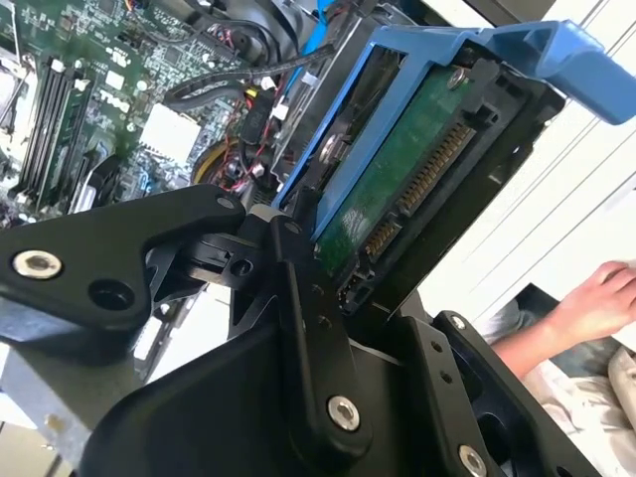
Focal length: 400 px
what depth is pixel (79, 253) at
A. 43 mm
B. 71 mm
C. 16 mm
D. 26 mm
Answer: B.
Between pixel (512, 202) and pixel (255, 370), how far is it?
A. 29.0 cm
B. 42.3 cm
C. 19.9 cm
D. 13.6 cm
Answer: B.
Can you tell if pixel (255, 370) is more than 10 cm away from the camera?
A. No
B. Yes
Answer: A.
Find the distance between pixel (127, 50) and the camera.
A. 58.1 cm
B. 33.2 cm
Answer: B.
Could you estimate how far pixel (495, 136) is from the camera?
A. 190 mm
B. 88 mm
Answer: B.
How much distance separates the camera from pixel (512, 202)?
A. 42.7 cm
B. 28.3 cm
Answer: A.
